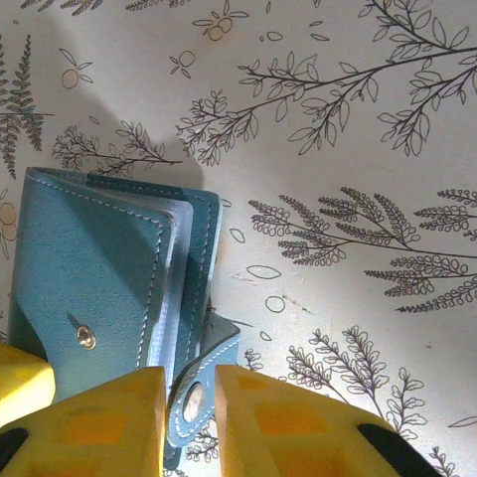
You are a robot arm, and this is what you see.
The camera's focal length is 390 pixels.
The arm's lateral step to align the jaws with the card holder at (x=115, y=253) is 0.9 inches to the left.
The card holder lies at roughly 4.9 inches from the camera.
